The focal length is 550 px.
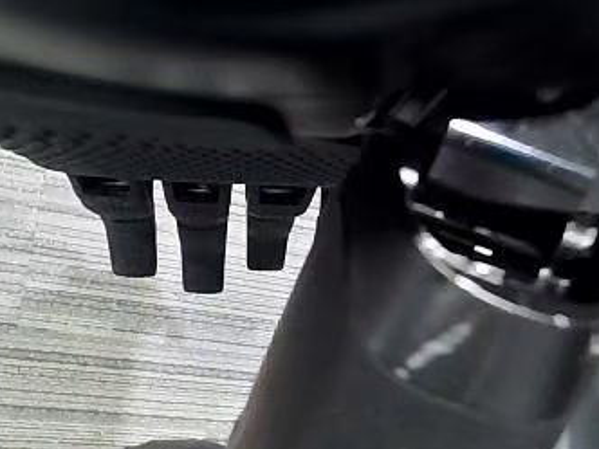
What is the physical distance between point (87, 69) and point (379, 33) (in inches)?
1.17

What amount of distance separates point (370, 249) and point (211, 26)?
0.030m

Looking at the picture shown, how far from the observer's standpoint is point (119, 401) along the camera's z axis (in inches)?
20.79

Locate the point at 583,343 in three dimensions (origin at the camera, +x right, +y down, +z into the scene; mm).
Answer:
(32, 13, 62)

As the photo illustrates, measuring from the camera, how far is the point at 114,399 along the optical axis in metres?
0.526

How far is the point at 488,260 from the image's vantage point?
64mm

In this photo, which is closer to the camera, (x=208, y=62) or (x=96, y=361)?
(x=208, y=62)

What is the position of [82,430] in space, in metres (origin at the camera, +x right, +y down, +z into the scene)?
(-0.213, 0.202, 0.510)

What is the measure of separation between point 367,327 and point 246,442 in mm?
33

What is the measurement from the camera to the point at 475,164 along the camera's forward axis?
6.5 centimetres

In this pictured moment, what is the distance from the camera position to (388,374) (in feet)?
0.201

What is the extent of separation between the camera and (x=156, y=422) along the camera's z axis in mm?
536

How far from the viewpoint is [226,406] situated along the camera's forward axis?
0.565m

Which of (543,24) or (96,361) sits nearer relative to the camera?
(543,24)

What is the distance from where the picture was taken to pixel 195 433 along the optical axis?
1.796 feet

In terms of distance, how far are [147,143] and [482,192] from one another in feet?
0.143

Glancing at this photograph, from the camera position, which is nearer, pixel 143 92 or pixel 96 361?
pixel 143 92

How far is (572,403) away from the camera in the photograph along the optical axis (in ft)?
0.210

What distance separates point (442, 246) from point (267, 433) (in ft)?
0.122

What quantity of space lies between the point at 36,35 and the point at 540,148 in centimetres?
5.4

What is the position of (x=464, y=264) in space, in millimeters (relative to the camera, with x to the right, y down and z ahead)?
(18, 5, 62)
